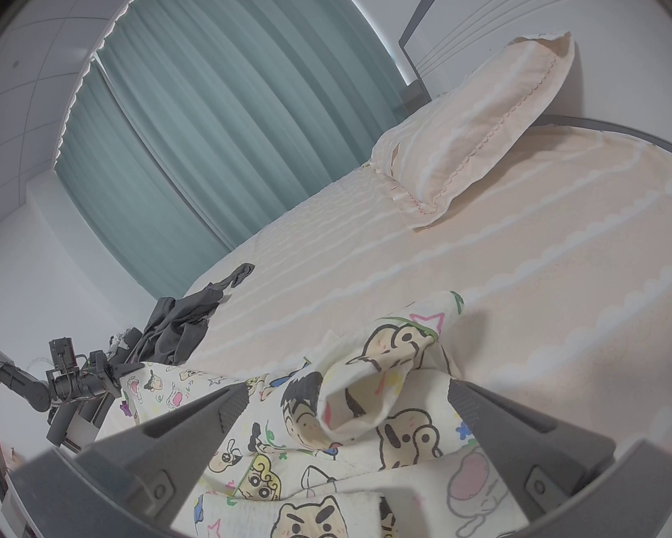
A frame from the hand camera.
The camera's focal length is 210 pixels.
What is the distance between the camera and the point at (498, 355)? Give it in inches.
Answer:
Around 4.4 inches.
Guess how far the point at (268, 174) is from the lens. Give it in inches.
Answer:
Around 54.6 inches.
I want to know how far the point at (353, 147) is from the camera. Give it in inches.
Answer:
Around 51.0 inches.
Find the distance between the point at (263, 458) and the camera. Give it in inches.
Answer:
Around 5.1 inches.
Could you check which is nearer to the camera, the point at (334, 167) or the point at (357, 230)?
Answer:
The point at (357, 230).
